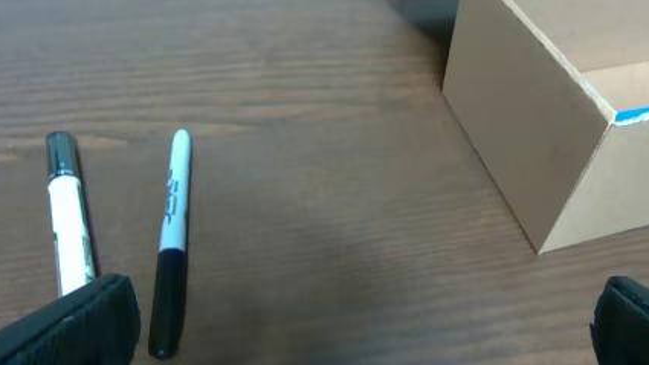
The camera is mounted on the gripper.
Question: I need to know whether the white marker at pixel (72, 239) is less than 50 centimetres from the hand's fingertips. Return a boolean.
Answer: true

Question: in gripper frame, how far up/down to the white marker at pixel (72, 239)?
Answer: 8.2 centimetres down

